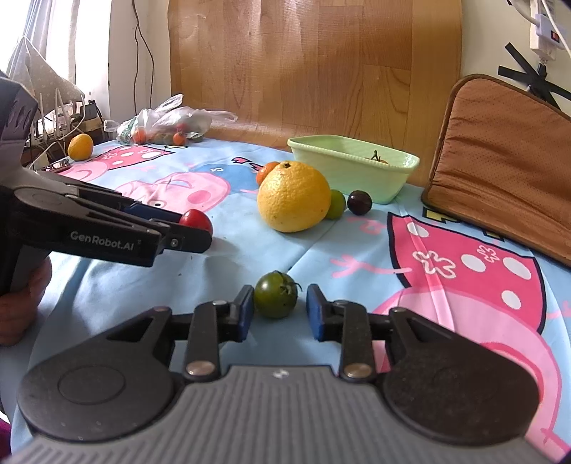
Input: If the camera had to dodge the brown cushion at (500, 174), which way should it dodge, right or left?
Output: Left.
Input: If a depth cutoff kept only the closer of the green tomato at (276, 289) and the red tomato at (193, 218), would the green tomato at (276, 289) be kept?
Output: Yes.
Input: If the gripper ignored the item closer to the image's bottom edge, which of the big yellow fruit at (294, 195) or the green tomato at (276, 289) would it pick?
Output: The big yellow fruit.
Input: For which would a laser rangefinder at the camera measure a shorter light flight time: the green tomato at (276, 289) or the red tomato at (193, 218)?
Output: The green tomato.
